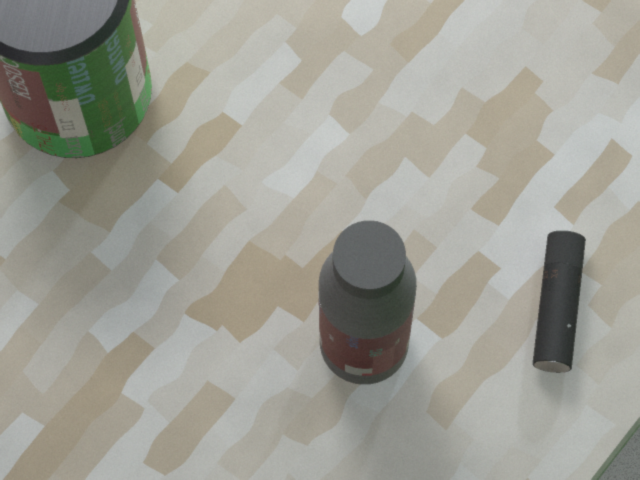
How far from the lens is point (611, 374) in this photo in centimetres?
83.8

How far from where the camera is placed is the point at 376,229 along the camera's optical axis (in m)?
0.738

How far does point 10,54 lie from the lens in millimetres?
779

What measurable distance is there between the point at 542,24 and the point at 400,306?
0.215m

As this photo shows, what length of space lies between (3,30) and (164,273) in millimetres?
146

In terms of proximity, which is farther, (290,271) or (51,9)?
(290,271)

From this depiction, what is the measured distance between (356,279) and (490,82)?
20.0cm

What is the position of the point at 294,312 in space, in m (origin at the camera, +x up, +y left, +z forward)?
(-0.034, 0.012, 0.850)

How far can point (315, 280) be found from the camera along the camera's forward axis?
85.5 centimetres

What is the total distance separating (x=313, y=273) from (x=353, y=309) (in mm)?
108

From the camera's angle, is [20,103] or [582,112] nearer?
[20,103]

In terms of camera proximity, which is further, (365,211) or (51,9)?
(365,211)

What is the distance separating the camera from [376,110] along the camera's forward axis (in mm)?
887

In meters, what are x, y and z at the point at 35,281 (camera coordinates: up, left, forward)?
(-0.020, 0.136, 0.856)

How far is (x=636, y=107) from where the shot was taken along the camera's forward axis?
887 millimetres

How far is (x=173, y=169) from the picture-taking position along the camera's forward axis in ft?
2.874

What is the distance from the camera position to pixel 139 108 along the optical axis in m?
0.868
